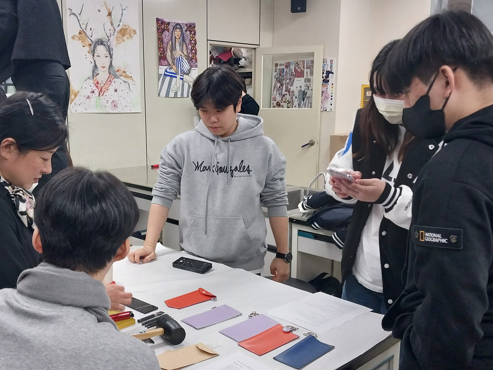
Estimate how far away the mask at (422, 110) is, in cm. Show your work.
Edge pixels: (436, 73), (436, 138)
Real size ≈ 14.3 cm
Apparent size = 138 − 73 = 65 px
Focal length ≈ 500 px
Depth = focal length × real size ÷ apparent size = 500 × 14.3 ÷ 65 = 110.0 cm
